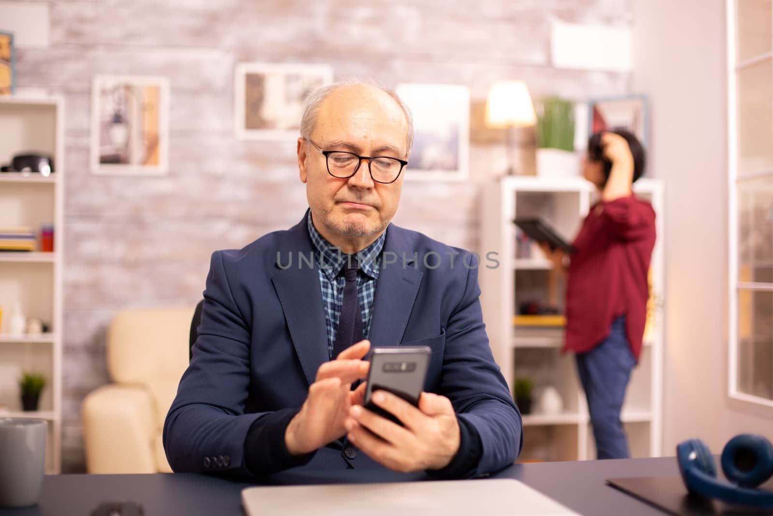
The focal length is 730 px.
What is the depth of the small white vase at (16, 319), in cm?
340.6
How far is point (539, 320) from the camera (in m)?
3.676
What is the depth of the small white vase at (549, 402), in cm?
374.4
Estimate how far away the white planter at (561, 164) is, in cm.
385.0
